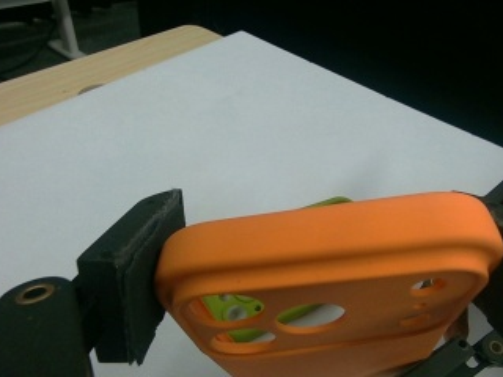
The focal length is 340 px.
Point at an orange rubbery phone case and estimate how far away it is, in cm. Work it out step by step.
Position in the image: (387, 261)
Edge pixels: (169, 313), (488, 274)
Apparent span = √((488 - 169)² + (313 - 274)²) = 321 px
Physical span ≈ 6.7 cm
Depth = focal length · physical span / apparent span = 340 · 6.7 / 321 = 7.1 cm
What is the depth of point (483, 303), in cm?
8.3
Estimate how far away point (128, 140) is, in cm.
31.2
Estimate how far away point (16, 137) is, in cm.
28.8
